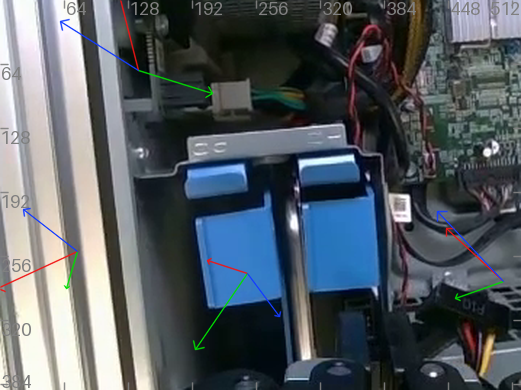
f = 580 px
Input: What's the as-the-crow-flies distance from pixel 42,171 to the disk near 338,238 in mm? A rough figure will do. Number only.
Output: 222
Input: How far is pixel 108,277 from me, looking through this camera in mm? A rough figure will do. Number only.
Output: 339
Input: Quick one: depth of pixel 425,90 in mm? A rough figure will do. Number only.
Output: 293
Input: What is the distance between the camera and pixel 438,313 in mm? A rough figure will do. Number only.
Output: 174
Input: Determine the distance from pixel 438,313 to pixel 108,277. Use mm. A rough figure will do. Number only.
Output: 216
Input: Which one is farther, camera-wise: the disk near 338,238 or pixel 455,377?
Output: disk near 338,238
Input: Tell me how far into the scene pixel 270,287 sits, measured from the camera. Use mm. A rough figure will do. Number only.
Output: 167
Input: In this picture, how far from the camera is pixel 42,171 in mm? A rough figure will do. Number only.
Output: 333
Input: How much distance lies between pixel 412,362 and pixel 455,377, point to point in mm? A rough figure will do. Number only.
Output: 14
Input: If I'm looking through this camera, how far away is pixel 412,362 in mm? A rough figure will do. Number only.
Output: 122
